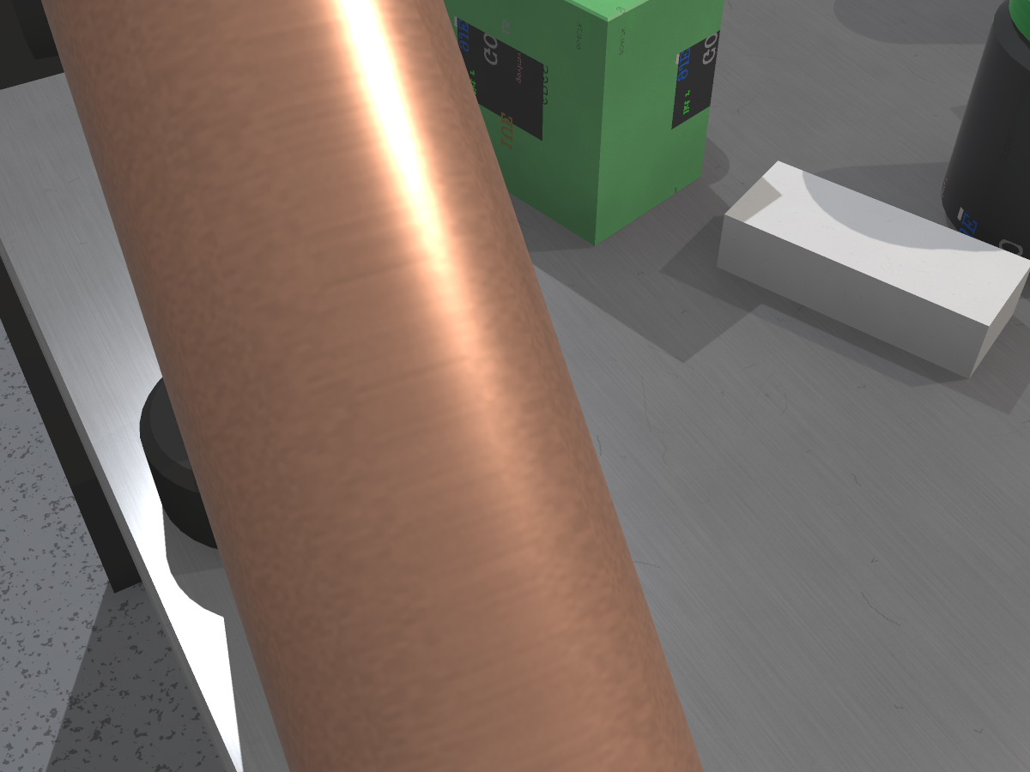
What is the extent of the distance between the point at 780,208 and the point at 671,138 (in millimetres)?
53

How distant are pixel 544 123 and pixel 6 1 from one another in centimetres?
54.6

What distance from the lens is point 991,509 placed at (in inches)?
15.36

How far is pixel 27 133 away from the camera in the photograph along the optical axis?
53.5 centimetres

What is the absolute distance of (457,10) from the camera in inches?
18.36

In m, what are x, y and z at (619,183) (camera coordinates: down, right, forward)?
(-0.078, 0.040, 0.468)

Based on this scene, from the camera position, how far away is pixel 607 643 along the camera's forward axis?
115mm

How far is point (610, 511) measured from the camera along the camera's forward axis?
0.124 metres

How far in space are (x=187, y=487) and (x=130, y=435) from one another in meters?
0.067

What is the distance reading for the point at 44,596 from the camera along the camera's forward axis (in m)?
1.278

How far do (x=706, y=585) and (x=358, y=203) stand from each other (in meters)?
0.280

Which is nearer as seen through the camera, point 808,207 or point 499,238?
point 499,238

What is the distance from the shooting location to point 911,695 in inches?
13.56

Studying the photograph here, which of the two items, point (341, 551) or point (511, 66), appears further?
point (511, 66)

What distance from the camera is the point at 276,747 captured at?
33.4 centimetres

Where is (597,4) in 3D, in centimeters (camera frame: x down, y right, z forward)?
(-13.0, 2.8, 41.6)

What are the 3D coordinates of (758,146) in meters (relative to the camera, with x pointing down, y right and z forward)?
(-0.103, 0.105, 0.527)

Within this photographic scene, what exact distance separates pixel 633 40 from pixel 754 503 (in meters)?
0.165

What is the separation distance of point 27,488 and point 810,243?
3.787ft

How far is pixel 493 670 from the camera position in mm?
109

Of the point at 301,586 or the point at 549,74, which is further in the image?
the point at 549,74
